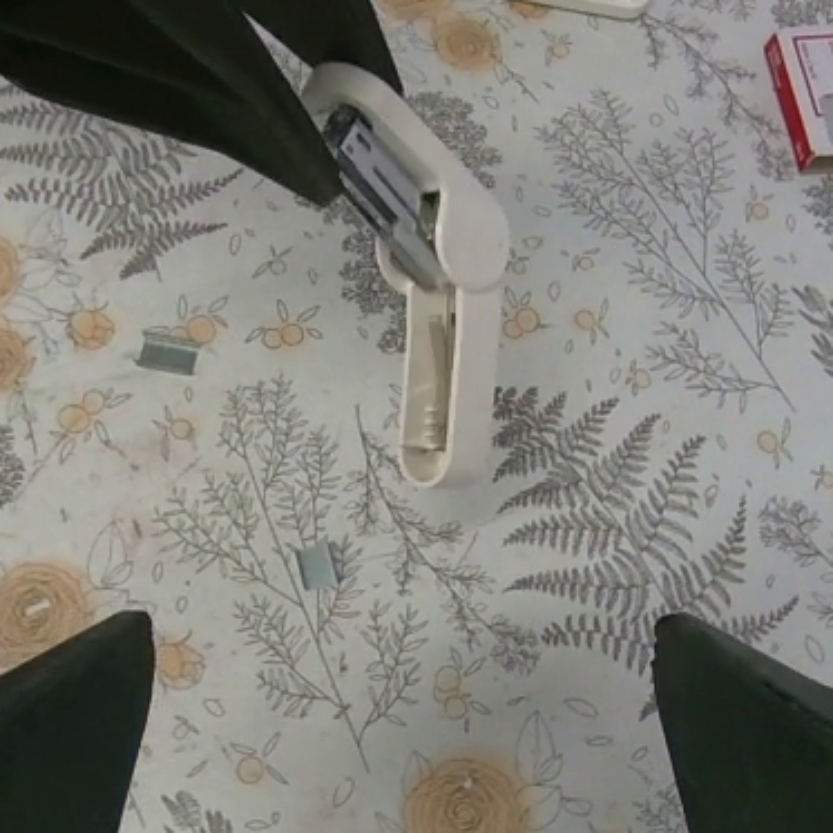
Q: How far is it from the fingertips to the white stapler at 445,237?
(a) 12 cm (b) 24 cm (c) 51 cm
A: a
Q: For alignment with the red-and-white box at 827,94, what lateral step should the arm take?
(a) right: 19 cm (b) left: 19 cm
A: a
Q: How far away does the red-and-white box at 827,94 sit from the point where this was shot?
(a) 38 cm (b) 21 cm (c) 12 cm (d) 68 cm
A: a
